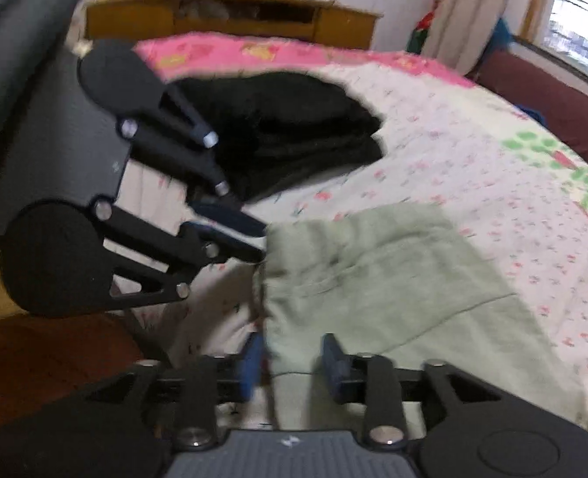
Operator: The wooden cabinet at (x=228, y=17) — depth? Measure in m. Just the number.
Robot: 1.10
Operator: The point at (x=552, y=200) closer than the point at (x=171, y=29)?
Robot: yes
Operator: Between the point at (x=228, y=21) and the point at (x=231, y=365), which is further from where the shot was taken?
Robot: point at (x=228, y=21)
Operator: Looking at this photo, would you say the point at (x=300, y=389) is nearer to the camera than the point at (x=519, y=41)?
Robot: yes
